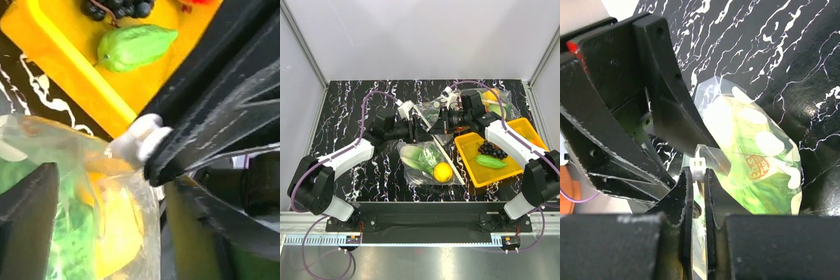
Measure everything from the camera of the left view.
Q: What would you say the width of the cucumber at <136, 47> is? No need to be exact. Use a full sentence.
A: The real width of the cucumber at <136, 47> is roughly 4 cm.
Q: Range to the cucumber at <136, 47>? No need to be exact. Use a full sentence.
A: In camera coordinates, the cucumber at <136, 47> has a depth of 39 cm.
